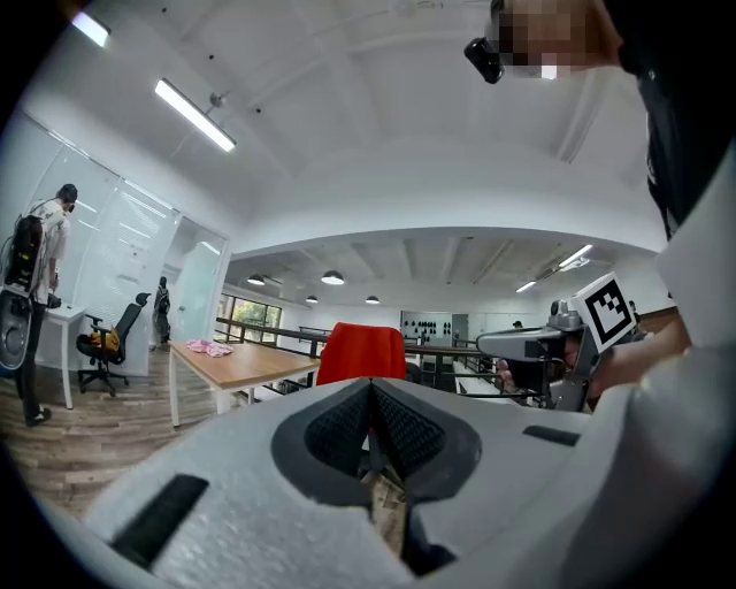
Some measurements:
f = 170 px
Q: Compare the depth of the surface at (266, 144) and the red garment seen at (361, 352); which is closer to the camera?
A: The red garment seen at (361, 352), by the look of it.
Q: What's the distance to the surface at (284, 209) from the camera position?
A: Looks like 8.5 feet.
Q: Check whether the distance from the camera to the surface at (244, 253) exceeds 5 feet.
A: yes
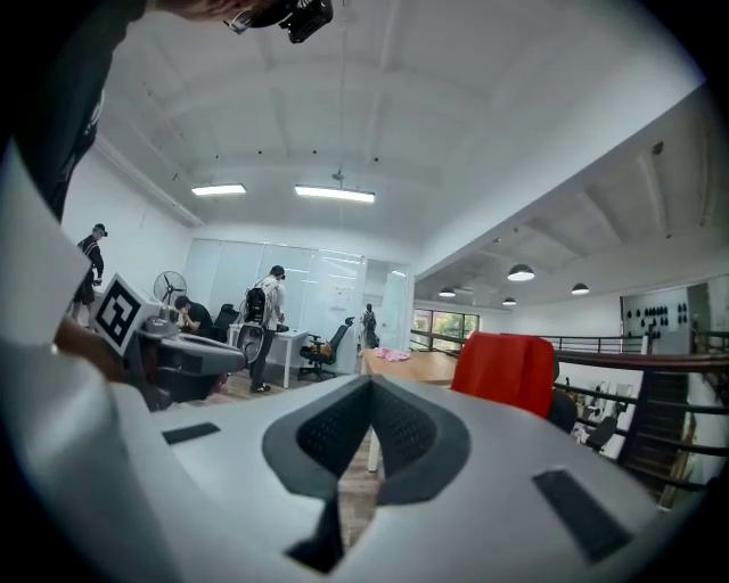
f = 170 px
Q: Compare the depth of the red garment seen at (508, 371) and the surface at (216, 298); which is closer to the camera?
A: The red garment seen at (508, 371), by the look of it.
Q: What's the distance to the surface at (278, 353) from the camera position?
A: Looks like 9.9 feet.
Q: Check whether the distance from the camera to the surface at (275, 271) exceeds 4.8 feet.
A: yes
